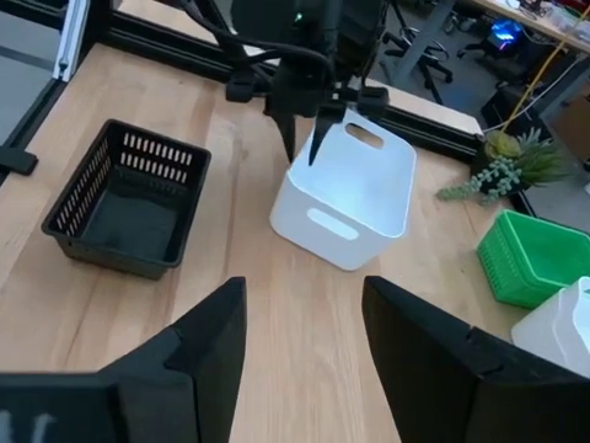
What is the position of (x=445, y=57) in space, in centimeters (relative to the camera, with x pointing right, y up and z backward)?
(128.2, 140.4, -349.7)

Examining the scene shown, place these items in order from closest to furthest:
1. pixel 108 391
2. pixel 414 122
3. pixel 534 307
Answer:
pixel 108 391 < pixel 534 307 < pixel 414 122

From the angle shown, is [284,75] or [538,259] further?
[538,259]

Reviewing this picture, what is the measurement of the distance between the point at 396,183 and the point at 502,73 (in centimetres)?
388.0

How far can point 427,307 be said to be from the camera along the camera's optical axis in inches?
3.44

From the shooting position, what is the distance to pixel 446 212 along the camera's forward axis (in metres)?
0.618

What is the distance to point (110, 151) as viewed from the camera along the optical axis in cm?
40.8

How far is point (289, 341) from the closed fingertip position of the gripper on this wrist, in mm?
287

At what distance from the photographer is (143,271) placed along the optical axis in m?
0.345

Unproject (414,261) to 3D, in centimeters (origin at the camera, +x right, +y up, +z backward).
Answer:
(15.2, -5.1, -52.2)

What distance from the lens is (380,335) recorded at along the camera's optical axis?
94mm

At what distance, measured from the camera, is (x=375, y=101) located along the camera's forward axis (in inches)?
16.62

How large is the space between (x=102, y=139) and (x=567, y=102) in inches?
154.00

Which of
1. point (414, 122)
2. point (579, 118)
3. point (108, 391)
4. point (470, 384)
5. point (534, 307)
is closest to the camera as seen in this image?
point (108, 391)

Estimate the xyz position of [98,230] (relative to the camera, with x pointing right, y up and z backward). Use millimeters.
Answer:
(-190, -9, -373)

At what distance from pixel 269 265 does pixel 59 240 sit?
20.3 cm

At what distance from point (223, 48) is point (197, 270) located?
1.145ft

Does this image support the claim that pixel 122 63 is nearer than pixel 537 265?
Yes

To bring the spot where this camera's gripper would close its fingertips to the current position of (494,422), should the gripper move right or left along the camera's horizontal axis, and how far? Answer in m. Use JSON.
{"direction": "right", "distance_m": 0.024}

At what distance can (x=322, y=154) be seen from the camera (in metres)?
0.550

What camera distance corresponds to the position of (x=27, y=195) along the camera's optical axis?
0.367 m

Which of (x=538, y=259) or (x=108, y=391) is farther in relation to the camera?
(x=538, y=259)

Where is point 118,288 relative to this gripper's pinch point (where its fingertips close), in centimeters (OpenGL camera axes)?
(-16.1, -4.1, -23.6)

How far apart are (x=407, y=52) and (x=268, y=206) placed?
2.688 metres

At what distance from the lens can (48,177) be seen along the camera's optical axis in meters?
0.388

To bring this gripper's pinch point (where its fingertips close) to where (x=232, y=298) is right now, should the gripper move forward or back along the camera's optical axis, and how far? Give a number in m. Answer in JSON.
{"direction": "back", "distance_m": 0.022}

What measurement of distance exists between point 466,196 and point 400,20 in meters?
3.103
